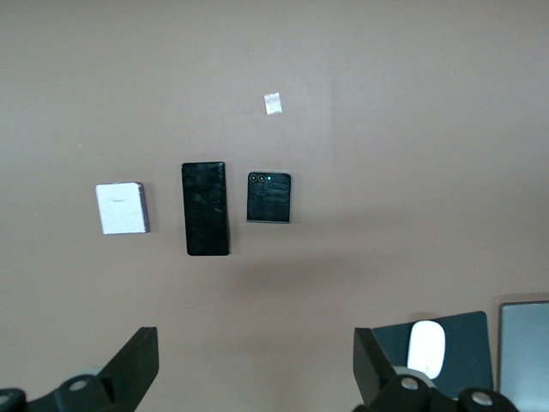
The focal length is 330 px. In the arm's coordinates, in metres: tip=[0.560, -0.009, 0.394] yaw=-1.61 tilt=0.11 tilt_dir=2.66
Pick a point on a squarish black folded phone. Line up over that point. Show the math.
Squarish black folded phone: pixel (268, 196)
Going straight down, the gripper lands at: (281, 203)
Offset right in the image ≈ -0.020 m
Offset up in the image ≈ 0.011 m
Image right, in the arm's axes = (cos(yaw), sin(yaw)) = (cos(-1.61), sin(-1.61)) = (-0.039, -0.999)
Image up, in the arm's axes = (-sin(yaw), cos(yaw)) = (0.999, -0.039)
Move = offset right · image right + offset up · image up = -0.020 · (-0.039, -0.999) + 0.011 · (0.999, -0.039) = (0.012, 0.020) m
Target = tip + move = (0.560, -0.009) + (0.012, 0.020) = (0.572, 0.011) m
Distance to move = √(0.012² + 0.020²) = 0.023 m
Lined up before the move (within 0.02 m)? 0.023 ≥ 0.02, so no
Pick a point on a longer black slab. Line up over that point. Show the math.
Longer black slab: pixel (206, 209)
Going straight down, the gripper lands at: (281, 203)
Offset right in the image ≈ -0.126 m
Offset up in the image ≈ -0.008 m
Image right, in the arm's axes = (cos(yaw), sin(yaw)) = (cos(-1.61), sin(-1.61)) = (-0.039, -0.999)
Image up, in the arm's axes = (-sin(yaw), cos(yaw)) = (0.999, -0.039)
Move = offset right · image right + offset up · image up = -0.126 · (-0.039, -0.999) + (-0.008) · (0.999, -0.039) = (-0.003, 0.126) m
Target = tip + move = (0.560, -0.009) + (-0.003, 0.126) = (0.557, 0.117) m
Distance to move = √((-0.003)² + 0.126²) = 0.126 m
Lined up before the move (within 0.02 m)? 0.126 ≥ 0.02, so no
